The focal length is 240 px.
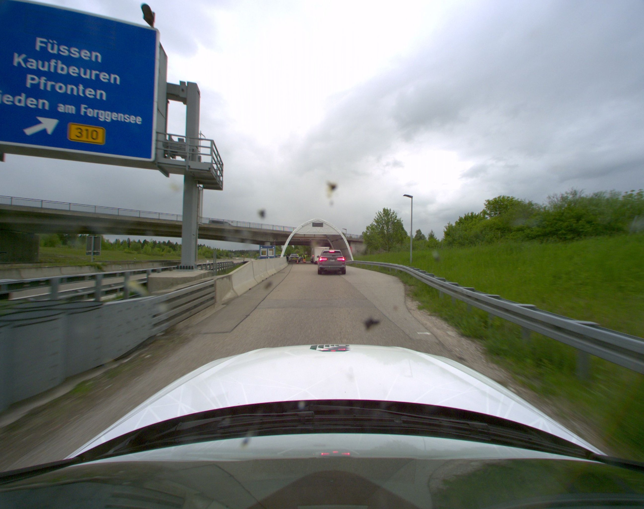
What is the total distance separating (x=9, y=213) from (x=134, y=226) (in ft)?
41.2

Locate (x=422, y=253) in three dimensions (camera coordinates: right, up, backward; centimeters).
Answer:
(836, -6, -2086)

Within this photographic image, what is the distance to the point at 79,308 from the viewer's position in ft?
10.3

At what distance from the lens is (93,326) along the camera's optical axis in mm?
3107

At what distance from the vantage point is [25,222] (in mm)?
32000

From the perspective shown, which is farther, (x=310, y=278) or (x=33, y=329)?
(x=310, y=278)

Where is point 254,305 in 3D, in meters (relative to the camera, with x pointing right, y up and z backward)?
(-2.16, -1.53, -7.20)

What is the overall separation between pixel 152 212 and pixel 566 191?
4967cm

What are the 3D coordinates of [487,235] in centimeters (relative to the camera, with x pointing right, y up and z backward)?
(1379, 150, -2068)

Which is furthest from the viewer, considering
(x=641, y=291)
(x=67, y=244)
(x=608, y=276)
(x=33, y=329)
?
(x=67, y=244)

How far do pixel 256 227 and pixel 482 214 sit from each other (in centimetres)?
3864

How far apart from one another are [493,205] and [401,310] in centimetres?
3034

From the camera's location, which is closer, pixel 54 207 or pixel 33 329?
pixel 33 329

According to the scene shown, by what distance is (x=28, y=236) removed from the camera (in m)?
38.1

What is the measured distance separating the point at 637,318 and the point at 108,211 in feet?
162

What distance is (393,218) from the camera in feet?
170

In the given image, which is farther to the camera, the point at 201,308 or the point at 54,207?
the point at 54,207

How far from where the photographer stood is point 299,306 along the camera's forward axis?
23.0 ft

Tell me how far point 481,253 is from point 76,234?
59639 millimetres

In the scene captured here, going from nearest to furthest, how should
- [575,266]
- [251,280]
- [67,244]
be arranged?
[575,266] → [251,280] → [67,244]

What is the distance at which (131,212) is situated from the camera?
3701 cm

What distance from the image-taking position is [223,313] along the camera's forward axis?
6.24 m

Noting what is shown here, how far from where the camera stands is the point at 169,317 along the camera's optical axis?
15.4 feet
